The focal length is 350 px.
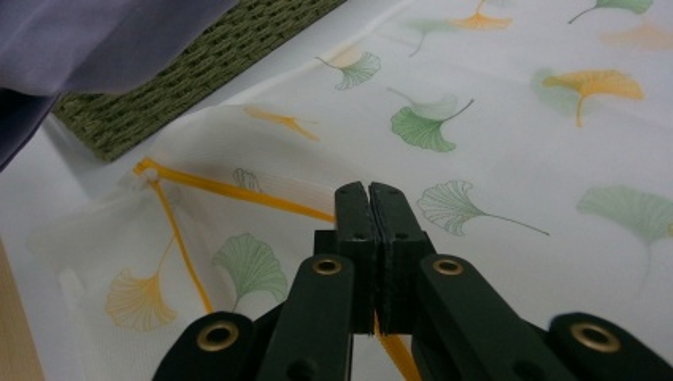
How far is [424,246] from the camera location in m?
0.078

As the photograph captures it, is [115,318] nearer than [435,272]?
No

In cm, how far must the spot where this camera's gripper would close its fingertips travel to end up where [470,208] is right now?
10.3

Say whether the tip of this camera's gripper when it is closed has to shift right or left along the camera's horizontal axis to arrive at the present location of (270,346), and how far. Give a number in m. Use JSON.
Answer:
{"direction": "left", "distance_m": 0.019}

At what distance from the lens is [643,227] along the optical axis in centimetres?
16.5

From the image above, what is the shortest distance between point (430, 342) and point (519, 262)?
0.120 metres

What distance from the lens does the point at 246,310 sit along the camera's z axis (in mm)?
179

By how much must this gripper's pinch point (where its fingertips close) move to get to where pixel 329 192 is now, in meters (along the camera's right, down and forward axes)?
(-0.013, -0.005, 0.105)

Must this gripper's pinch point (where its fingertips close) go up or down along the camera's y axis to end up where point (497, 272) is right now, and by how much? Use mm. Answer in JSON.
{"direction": "down", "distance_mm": 33}

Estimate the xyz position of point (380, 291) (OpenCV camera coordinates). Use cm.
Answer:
(1.1, 2.4, 8.3)

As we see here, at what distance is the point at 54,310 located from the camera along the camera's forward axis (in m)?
0.207

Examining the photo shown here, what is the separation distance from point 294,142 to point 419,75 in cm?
11.5

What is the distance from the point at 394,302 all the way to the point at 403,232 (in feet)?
0.053

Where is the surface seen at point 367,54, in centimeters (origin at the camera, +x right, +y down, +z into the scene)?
(2.9, -12.2, 31.0)

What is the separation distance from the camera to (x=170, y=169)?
0.261 m

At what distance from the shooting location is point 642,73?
226 mm

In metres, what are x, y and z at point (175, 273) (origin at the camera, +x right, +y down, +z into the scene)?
(-0.095, 0.049, 0.203)

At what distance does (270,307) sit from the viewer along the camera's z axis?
17.7 cm

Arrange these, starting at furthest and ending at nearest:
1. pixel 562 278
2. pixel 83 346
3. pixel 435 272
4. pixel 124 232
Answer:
pixel 124 232 > pixel 83 346 > pixel 562 278 > pixel 435 272

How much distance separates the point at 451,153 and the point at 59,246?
10.84 inches

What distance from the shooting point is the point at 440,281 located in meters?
0.066

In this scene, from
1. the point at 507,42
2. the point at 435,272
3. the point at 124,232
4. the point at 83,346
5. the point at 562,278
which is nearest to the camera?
the point at 435,272

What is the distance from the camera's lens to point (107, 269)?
21.7 cm

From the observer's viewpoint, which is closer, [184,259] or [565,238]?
[565,238]

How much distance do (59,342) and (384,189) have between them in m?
0.209

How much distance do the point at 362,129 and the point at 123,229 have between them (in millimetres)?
181

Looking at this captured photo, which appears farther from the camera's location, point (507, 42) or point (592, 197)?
point (507, 42)
